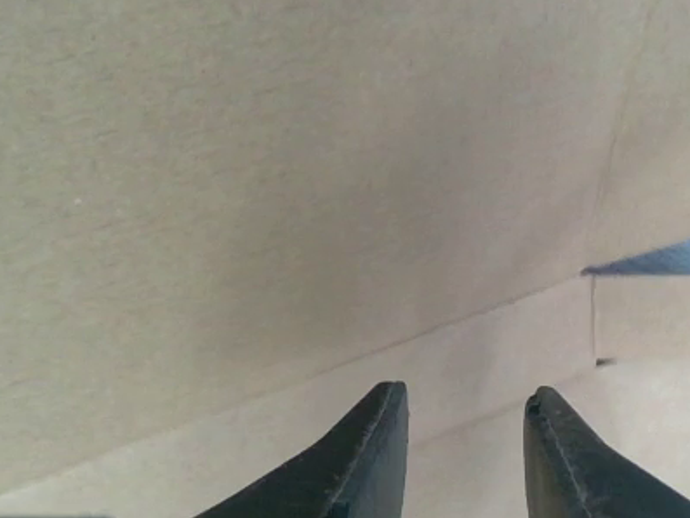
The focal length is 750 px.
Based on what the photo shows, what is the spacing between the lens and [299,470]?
10.0 cm

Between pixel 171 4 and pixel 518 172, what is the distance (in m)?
0.078

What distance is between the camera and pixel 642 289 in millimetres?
190

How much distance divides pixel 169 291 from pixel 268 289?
19mm

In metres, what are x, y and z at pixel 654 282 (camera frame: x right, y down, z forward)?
(0.082, 0.006, 0.189)

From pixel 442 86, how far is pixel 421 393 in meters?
0.090

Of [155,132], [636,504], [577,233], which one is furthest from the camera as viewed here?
[577,233]

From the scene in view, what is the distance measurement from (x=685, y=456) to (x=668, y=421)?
0.011 metres

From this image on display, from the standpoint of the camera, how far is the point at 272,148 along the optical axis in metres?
0.126

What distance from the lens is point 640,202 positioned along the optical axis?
0.179 metres

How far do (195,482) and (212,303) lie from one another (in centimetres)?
6.2

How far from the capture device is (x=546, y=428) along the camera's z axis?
0.363 feet

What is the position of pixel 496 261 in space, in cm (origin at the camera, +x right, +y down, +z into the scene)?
(3.6, 0.1, 17.6)

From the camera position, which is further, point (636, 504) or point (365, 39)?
point (365, 39)

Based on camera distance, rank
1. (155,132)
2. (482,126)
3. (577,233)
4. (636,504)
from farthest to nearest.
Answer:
(577,233)
(482,126)
(155,132)
(636,504)

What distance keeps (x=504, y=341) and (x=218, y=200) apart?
9.5 cm

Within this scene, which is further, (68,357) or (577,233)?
(577,233)

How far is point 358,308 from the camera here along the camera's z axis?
0.555ft

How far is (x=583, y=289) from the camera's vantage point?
0.643ft

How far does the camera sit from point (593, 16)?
12.8 cm

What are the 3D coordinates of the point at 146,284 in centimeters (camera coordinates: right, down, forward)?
(-3.4, 0.5, 13.9)

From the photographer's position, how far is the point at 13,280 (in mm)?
127

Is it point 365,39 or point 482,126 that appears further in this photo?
point 482,126
